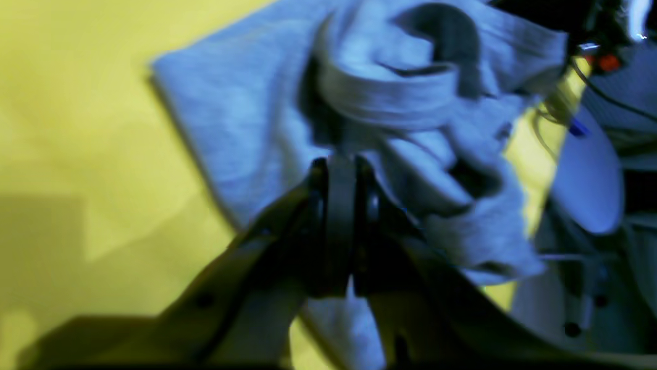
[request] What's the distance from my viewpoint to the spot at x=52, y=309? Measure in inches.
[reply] Depth: 4.8 in.
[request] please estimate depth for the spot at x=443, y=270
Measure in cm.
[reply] 7.0 cm from the camera.
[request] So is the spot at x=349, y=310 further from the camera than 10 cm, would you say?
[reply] Yes
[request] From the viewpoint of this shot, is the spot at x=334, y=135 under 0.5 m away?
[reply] Yes
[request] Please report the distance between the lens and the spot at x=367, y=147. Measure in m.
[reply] I'd say 0.210 m.
